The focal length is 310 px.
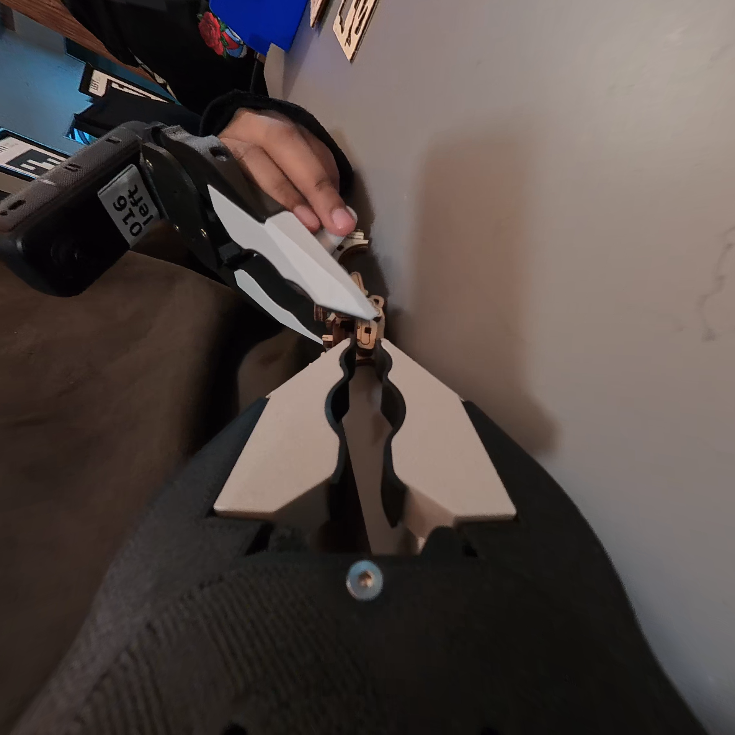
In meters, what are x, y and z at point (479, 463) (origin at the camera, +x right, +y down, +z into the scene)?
(0.027, 0.023, 0.075)

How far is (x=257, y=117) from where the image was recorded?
0.17m

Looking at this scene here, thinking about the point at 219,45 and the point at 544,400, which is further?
the point at 219,45

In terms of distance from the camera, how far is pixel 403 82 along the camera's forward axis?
0.632ft

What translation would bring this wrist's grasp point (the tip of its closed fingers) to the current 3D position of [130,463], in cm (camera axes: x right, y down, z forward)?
(-13.2, 6.8, 1.9)

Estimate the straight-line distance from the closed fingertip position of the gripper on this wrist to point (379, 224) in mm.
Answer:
90

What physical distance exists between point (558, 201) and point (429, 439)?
0.09 m

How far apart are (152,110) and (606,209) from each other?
1.42m

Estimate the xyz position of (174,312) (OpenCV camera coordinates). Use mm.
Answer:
(-150, -43, 241)

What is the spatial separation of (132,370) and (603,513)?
0.25 m

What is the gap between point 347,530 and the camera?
0.19 m

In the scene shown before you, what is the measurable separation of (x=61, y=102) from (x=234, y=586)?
239.66 inches

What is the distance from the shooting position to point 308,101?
0.35 m

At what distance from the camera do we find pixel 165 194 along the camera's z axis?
181mm

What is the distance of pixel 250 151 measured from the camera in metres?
0.16

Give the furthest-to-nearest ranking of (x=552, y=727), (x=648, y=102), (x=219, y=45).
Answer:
(x=219, y=45), (x=648, y=102), (x=552, y=727)

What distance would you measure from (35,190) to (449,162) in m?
0.20

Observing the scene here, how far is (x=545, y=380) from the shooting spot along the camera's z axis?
0.10 metres

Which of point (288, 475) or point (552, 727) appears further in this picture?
point (288, 475)

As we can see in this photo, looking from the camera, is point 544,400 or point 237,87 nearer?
point 544,400

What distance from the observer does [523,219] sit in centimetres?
11.6

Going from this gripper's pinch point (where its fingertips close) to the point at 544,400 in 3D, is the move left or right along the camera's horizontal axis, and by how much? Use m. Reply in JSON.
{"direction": "right", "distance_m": 0.058}

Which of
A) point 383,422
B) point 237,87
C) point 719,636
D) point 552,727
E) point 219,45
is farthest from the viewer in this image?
point 237,87

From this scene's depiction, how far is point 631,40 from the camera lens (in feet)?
0.30

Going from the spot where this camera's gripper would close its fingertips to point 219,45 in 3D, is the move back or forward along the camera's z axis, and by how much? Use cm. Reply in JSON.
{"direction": "forward", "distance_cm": 66.0}

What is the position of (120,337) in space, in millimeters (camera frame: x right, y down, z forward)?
(-175, -21, 218)
